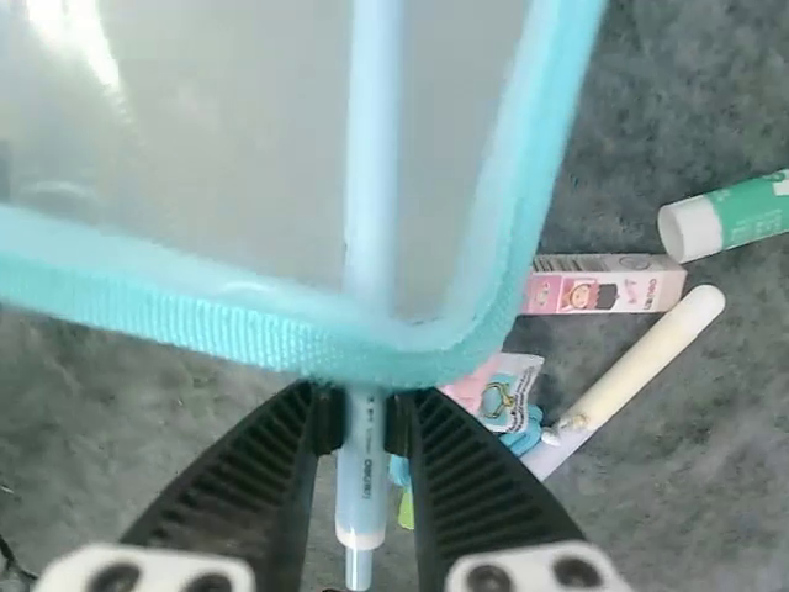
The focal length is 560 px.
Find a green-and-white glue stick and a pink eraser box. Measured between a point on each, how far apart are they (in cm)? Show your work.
Green-and-white glue stick: pixel (740, 216), depth ≈ 17.6 cm
Pink eraser box: pixel (604, 284), depth ≈ 18.8 cm
Gap across the image ≈ 4.3 cm
Depth gap = 18.8 - 17.6 = 1.2 cm
Straight-line distance = sqrt(gap across the image^2 + depth gap^2) = sqrt(4.3^2 + 1.2^2) = 4.5 cm
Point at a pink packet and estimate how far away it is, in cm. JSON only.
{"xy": [493, 395], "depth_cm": 22.0}
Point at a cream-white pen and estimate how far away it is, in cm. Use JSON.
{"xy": [641, 363], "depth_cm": 19.1}
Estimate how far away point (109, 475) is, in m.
0.240
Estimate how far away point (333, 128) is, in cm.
17.7
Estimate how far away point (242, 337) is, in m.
0.125
